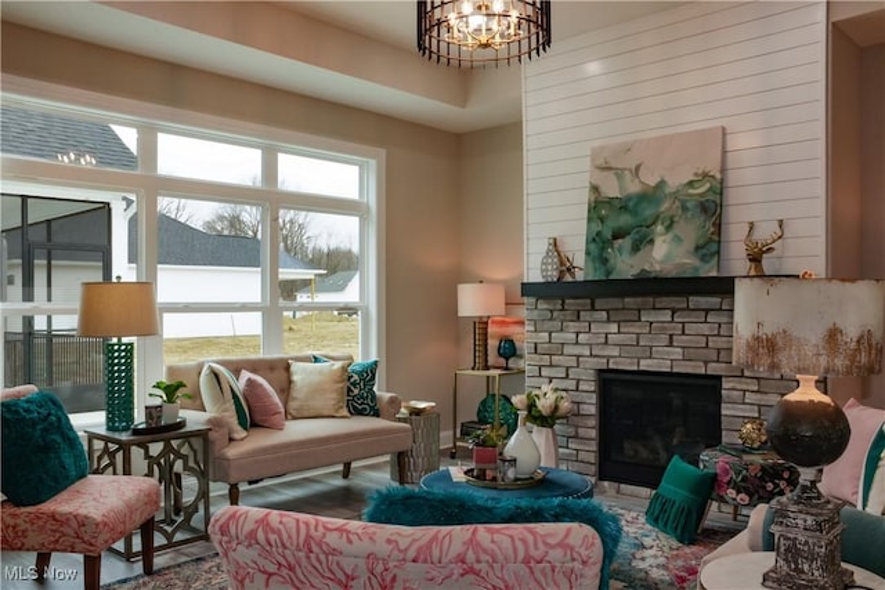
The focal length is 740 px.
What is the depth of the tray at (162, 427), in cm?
367.2
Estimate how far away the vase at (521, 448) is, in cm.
343.2
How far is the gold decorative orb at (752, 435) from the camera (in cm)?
386.3
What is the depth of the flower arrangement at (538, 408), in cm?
471.9
